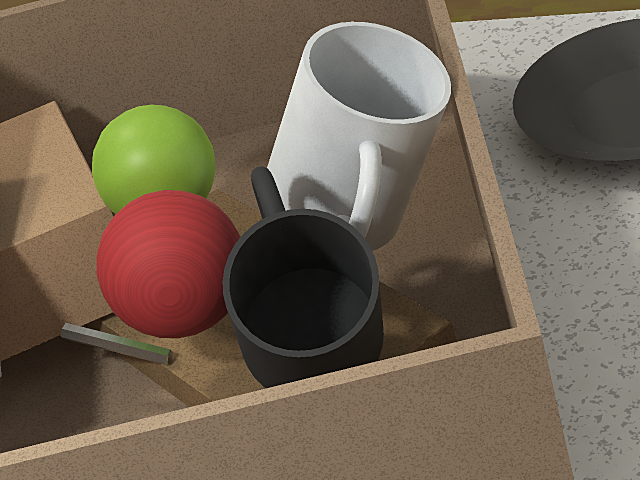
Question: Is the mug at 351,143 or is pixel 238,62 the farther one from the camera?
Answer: That would be pixel 238,62.

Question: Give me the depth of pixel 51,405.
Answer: Depth: 99.3 centimeters.

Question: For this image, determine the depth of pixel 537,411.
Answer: About 78.9 centimeters.

